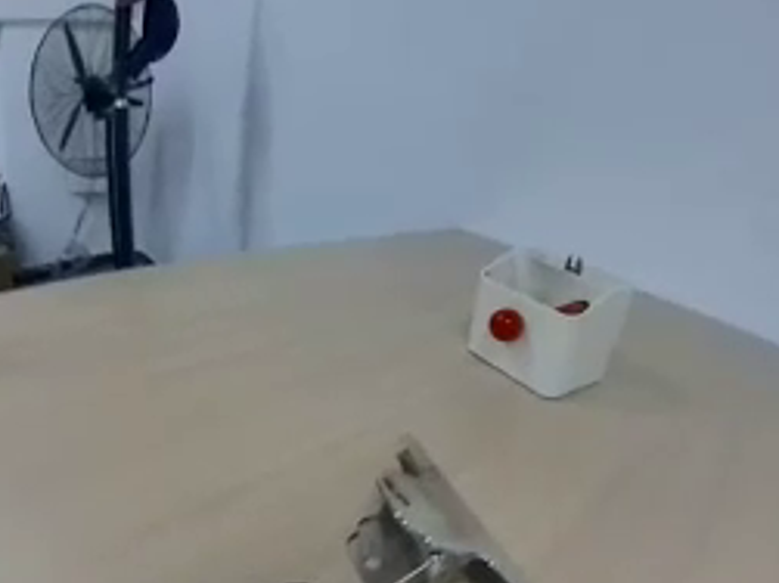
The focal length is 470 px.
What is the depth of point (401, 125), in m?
1.14
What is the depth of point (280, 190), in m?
1.58
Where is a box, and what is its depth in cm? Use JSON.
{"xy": [547, 320], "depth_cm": 40.0}
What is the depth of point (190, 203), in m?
2.14
